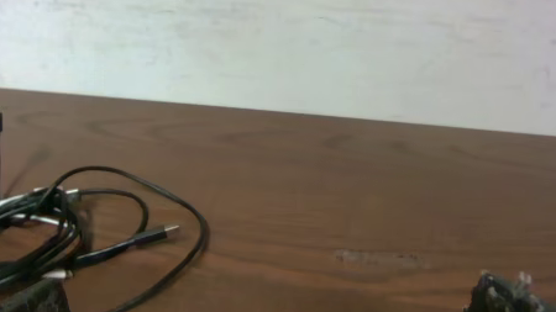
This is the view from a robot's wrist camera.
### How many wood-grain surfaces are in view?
There is one wood-grain surface in view.

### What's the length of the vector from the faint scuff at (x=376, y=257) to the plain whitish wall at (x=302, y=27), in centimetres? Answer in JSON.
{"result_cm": 34.6}

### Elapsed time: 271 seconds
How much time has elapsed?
The elapsed time is 271 seconds.

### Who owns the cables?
Can't tell from the photo.

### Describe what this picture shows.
A tangle of black cables with metal connector ends lies at the left of a brown wood-grain surface, with a pale wall behind it and dark gripper parts at the bottom edge.

